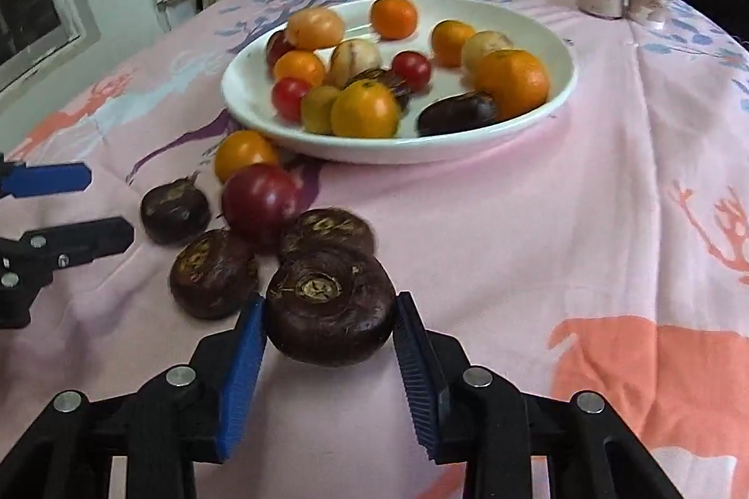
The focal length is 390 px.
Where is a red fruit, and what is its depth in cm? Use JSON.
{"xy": [259, 194], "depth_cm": 17.1}
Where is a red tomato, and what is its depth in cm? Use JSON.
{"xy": [411, 65], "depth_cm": 24.3}
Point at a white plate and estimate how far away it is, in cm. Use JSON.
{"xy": [245, 85], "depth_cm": 27.9}
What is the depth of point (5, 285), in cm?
9.6
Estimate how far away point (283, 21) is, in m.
0.472
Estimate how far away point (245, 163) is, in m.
0.198
